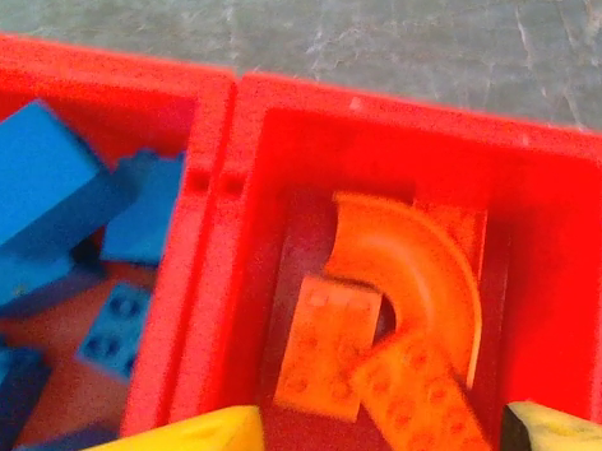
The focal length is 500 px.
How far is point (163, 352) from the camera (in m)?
0.13
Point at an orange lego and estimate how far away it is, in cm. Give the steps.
Pixel: (390, 247)
Edges: (338, 211), (479, 330)
Size in pixels = sqrt((479 - 338)^2 + (330 - 211)^2) = 185 px
True size ≈ 7.0 cm
Depth = focal length * true size / size in pixels = 500 * 7.0 / 185 = 18.9 cm
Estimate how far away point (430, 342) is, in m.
0.18
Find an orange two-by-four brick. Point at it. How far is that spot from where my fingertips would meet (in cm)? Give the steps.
Where the fingertips would meet: pixel (375, 431), depth ≈ 9.4 cm
Orange two-by-four brick: pixel (337, 314), depth ≈ 18.9 cm
Ahead = object depth - fingertip depth = 18.9 - 9.4 = 9.5 cm
Right of the fingertips ≈ -1.3 cm
Down from the fingertips ≈ -0.9 cm
Straight-line distance = sqrt(ahead^2 + right^2 + down^2) = sqrt(9.5^2 + (-1.3)^2 + (-0.9)^2) = 9.6 cm
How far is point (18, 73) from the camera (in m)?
0.14
